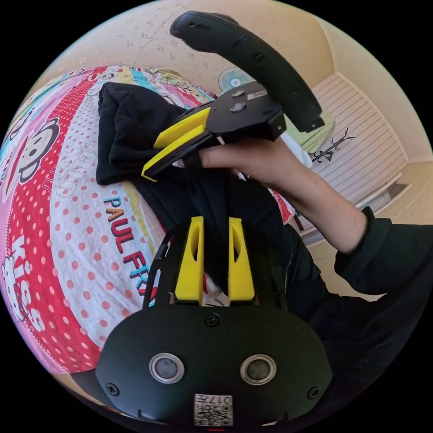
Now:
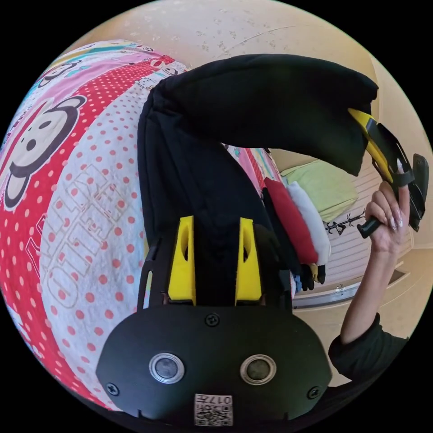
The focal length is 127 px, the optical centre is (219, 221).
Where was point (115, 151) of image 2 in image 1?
[90, 128]
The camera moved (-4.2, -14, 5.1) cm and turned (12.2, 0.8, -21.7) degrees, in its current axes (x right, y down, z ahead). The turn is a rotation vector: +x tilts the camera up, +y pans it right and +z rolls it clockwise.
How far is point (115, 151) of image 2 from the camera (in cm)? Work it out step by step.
Same point in image 1: (90, 128)
Lens distortion: too large to triangulate
Depth ~ 11.2 cm
